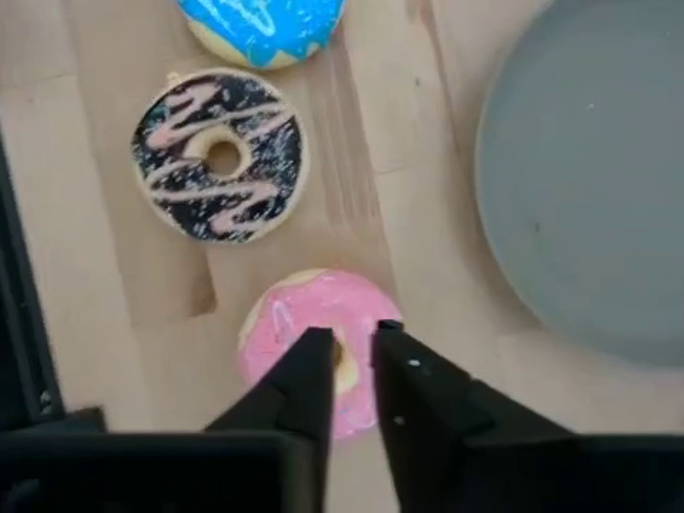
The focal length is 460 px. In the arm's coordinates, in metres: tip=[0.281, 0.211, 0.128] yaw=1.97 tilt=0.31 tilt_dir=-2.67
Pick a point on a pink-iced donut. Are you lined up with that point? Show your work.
Pink-iced donut: at (325, 298)
Going straight down, the gripper lands at: (335, 286)
Offset right in the picture ≈ -0.005 m
Offset up in the picture ≈ -0.006 m
Picture right, in the arm's axes = (cos(yaw), sin(yaw)) = (cos(1.97), sin(1.97)) = (-0.389, 0.921)
Picture up, in the arm's axes = (-sin(yaw), cos(yaw)) = (-0.921, -0.389)
Move = offset right * picture right + offset up * picture up = -0.005 * (-0.389, 0.921) + (-0.006) * (-0.921, -0.389) = (0.007, -0.002) m
New position = tip + move = (0.281, 0.211) + (0.007, -0.002) = (0.288, 0.209) m
Length of the move = sqrt(0.007^2 + (-0.002)^2) = 0.007 m
Lined up (within 0.02 m)? 0.007 < 0.02, so yes
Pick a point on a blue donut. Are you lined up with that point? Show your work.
Blue donut: at (274, 29)
Going straight down, the gripper lands at: (335, 286)
Offset right in the picture ≈ -0.029 m
Offset up in the picture ≈ 0.117 m
Picture right, in the arm's axes = (cos(yaw), sin(yaw)) = (cos(1.97), sin(1.97)) = (-0.389, 0.921)
Picture up, in the arm's axes = (-sin(yaw), cos(yaw)) = (-0.921, -0.389)
Move = offset right * picture right + offset up * picture up = -0.029 * (-0.389, 0.921) + 0.117 * (-0.921, -0.389) = (-0.096, -0.072) m
New position = tip + move = (0.281, 0.211) + (-0.096, -0.072) = (0.185, 0.139) m
Length of the move = sqrt((-0.096)^2 + (-0.072)^2) = 0.120 m
Lined up (within 0.02 m)? 0.120 >= 0.02, so no
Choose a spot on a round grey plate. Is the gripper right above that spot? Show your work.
Round grey plate: at (620, 143)
Going straight down, the gripper lands at: (335, 286)
Offset right in the picture ≈ 0.147 m
Offset up in the picture ≈ 0.073 m
Picture right, in the arm's axes = (cos(yaw), sin(yaw)) = (cos(1.97), sin(1.97)) = (-0.389, 0.921)
Picture up, in the arm's axes = (-sin(yaw), cos(yaw)) = (-0.921, -0.389)
Move = offset right * picture right + offset up * picture up = 0.147 * (-0.389, 0.921) + 0.073 * (-0.921, -0.389) = (-0.124, 0.107) m
New position = tip + move = (0.281, 0.211) + (-0.124, 0.107) = (0.157, 0.318) m
Length of the move = sqrt((-0.124)^2 + 0.107^2) = 0.164 m
Lined up (within 0.02 m)? 0.164 >= 0.02, so no
